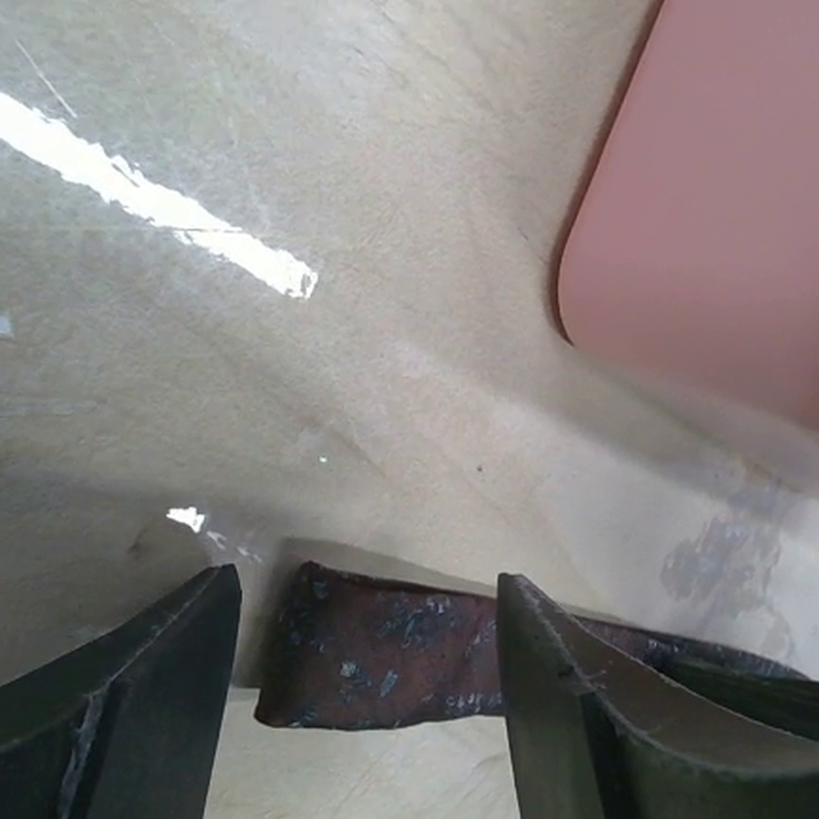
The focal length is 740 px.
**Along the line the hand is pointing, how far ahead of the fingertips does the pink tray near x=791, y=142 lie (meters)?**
0.064 m

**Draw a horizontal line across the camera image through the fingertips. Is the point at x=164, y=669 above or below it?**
Below

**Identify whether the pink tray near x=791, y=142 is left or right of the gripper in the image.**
Right

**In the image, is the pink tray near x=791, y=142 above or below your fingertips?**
Above

